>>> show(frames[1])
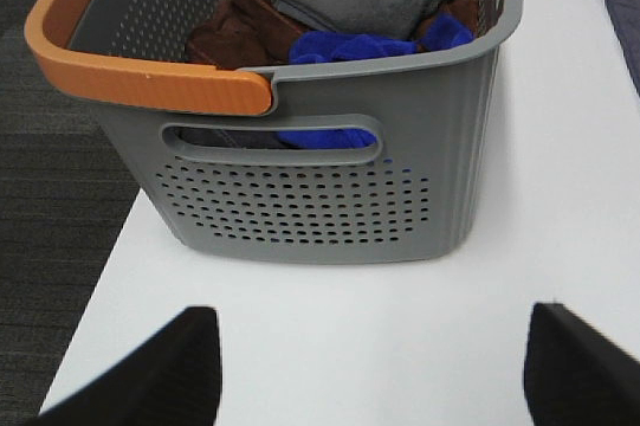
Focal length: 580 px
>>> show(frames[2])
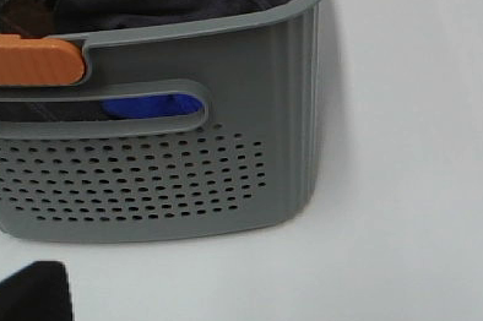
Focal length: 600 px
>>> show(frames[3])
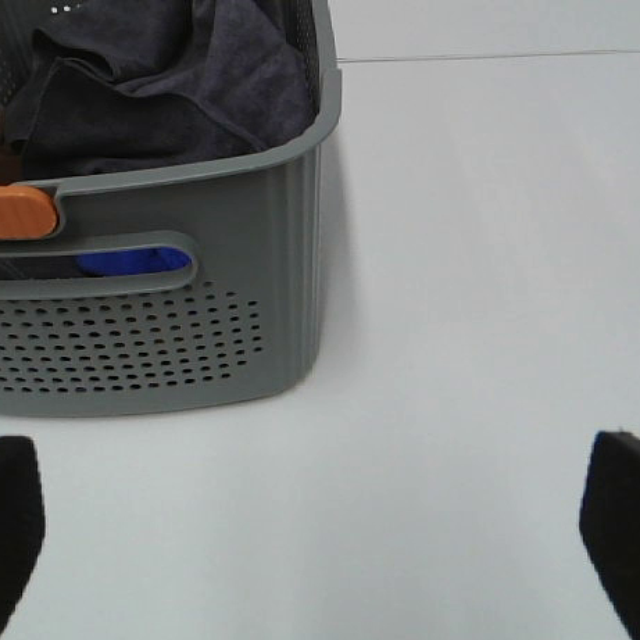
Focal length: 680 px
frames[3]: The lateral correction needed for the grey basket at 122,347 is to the left.
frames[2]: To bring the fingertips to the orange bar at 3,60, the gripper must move 13.6cm to the left, 1.1cm up and 16.8cm forward.
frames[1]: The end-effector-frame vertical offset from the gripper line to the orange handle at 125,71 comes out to 2.7cm up.
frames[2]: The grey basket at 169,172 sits 25.0cm from the gripper's fingertips.
